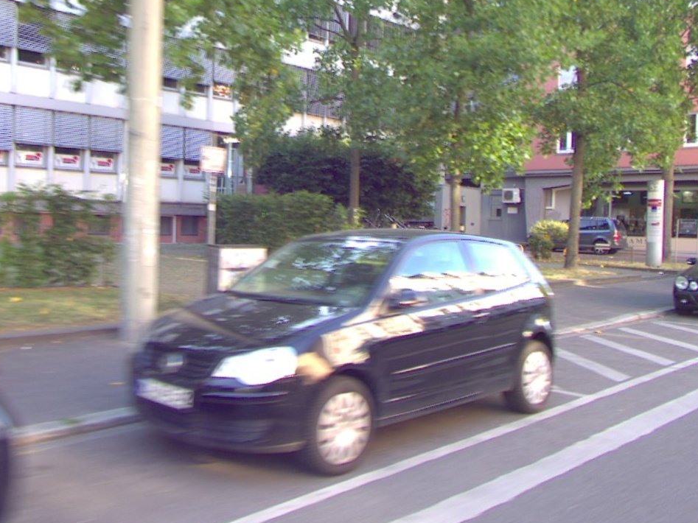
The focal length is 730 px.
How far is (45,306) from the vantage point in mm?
8972

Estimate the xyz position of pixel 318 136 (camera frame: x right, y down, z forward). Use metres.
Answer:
(-1.13, -4.25, 26.00)

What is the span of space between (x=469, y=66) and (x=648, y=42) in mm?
8373

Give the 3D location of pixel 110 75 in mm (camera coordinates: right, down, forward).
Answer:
(-2920, -2211, 8580)

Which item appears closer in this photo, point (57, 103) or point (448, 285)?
point (448, 285)

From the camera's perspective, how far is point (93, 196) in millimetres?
12166

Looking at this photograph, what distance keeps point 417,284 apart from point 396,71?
13.0m

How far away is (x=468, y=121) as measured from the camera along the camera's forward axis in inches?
661

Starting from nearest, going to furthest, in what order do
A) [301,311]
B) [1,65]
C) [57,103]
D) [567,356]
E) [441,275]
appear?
[301,311] → [441,275] → [567,356] → [1,65] → [57,103]

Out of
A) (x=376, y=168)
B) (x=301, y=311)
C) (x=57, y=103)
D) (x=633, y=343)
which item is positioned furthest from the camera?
(x=376, y=168)

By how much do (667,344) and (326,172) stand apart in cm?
1609

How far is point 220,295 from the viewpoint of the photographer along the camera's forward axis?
5277mm

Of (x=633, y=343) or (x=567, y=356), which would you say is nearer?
(x=567, y=356)

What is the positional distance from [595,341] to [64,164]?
19172 mm

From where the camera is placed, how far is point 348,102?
1930cm

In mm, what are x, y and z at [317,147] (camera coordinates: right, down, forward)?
(-1132, -3829, 25745)

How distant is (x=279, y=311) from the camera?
15.3 feet

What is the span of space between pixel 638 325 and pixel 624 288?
609 cm

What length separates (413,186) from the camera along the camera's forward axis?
25755 millimetres

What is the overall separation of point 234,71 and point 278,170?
1210 centimetres

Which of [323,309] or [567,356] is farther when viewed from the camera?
[567,356]

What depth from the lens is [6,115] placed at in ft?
72.0

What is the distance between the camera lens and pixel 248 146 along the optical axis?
66.8ft
